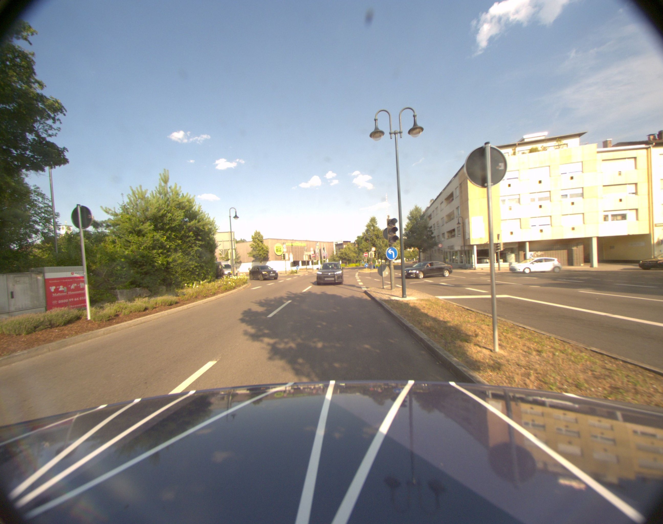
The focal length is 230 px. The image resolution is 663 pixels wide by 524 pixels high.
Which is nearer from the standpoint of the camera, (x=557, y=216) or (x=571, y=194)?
(x=557, y=216)

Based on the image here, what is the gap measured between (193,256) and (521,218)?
33.4 metres

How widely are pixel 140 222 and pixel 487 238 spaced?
105 ft

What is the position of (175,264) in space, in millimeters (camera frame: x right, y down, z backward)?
(-9553, -17, -14129)

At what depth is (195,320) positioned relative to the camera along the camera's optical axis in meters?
7.26

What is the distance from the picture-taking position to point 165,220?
40.9 feet

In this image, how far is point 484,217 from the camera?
27.5m

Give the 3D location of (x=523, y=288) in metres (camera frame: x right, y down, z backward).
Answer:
(9.78, 1.24, -11.92)

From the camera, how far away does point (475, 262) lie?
29.6 m

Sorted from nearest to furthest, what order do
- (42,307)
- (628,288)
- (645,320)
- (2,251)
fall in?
(645,320) → (42,307) → (2,251) → (628,288)

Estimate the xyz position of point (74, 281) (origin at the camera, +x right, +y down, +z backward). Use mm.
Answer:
(-9131, 596, -8230)

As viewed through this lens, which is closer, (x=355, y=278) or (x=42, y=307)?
(x=42, y=307)

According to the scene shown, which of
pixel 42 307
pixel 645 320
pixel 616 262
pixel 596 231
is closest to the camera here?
pixel 645 320

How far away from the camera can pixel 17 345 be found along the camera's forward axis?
4.74 meters

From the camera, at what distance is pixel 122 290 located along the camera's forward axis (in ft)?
33.5

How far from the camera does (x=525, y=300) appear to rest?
8.69 meters

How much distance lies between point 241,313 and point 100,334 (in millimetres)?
3460

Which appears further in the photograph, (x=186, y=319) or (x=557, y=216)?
(x=557, y=216)

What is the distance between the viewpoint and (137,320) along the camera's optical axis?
679 cm

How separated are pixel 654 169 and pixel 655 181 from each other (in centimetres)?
129

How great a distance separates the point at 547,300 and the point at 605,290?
4751mm

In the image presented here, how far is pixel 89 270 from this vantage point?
10.5m

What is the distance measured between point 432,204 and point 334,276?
151 feet
